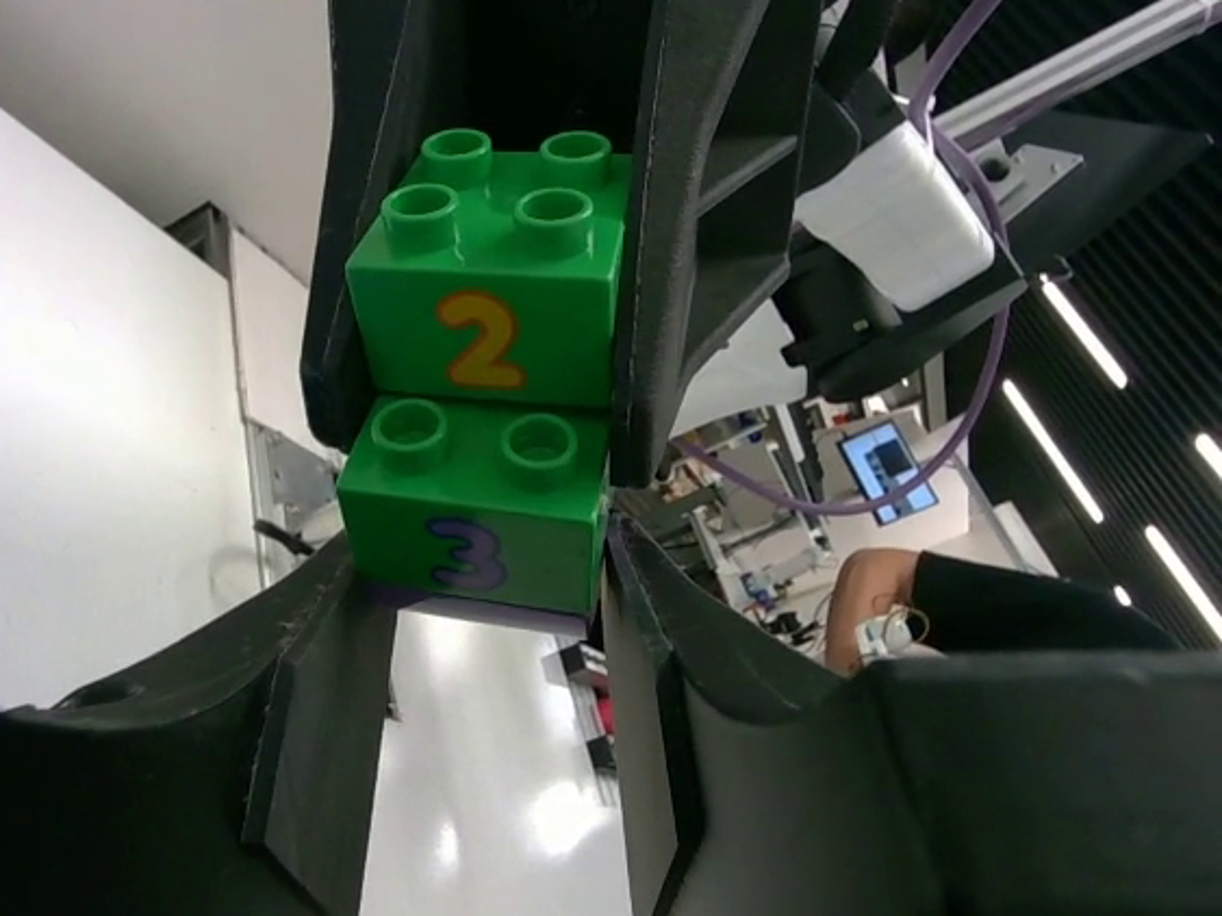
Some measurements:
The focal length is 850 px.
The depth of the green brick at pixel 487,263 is 9.5 centimeters.
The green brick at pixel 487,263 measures 3.1 centimeters across.
